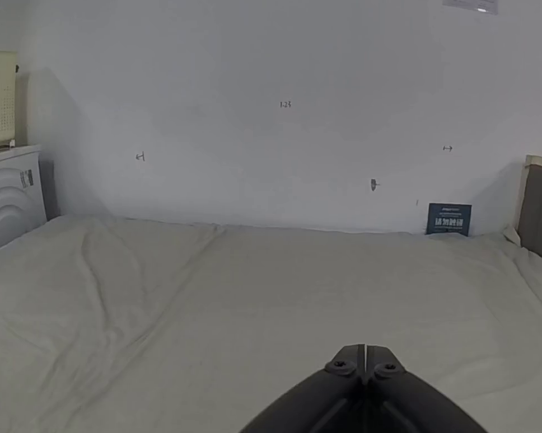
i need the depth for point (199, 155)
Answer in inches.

49.8 in

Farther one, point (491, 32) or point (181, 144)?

Point (181, 144)

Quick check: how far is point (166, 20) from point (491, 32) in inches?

51.2 in

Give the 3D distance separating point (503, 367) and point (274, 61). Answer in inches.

45.6 in

